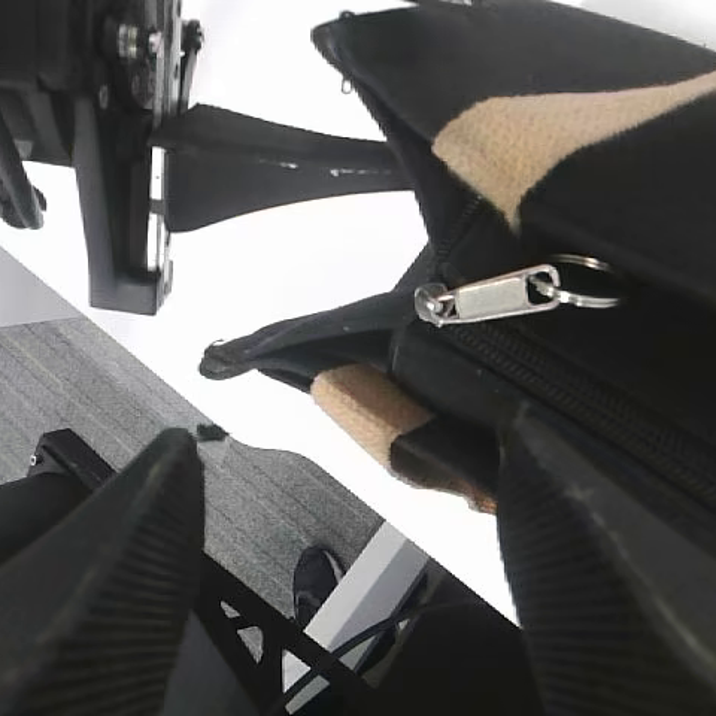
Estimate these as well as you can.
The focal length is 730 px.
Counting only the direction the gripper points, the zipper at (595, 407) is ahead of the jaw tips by 3.4 centimetres.
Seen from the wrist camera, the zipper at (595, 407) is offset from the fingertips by 5.3 centimetres to the right.
